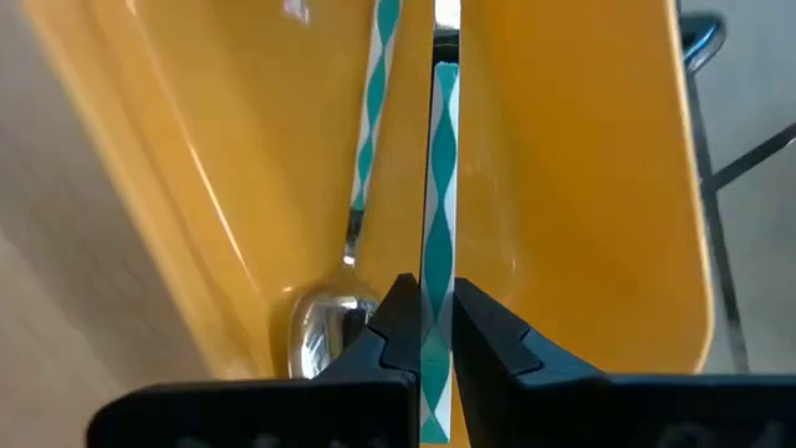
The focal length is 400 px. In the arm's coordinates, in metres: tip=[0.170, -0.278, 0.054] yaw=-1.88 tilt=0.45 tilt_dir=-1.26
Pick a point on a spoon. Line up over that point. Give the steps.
Spoon: pixel (336, 306)
Where the gripper would land: (378, 255)
Error right in the image ≈ -0.020 m
Error up in the image ≈ -0.018 m
Image right, in the arm's axes = (cos(yaw), sin(yaw)) = (cos(-1.88), sin(-1.88)) = (-0.304, -0.953)
Image up, in the arm's axes = (-sin(yaw), cos(yaw)) = (0.953, -0.304)
Move = error right × image right + error up × image up = -0.020 × (-0.304, -0.953) + (-0.018) × (0.953, -0.304) = (-0.011, 0.025) m
New position = tip + move = (0.170, -0.278) + (-0.011, 0.025) = (0.159, -0.253) m
Distance to move = √((-0.011)² + 0.025²) = 0.027 m
Lined up to begin with (within 0.02 m)? 0.027 ≥ 0.02, so no
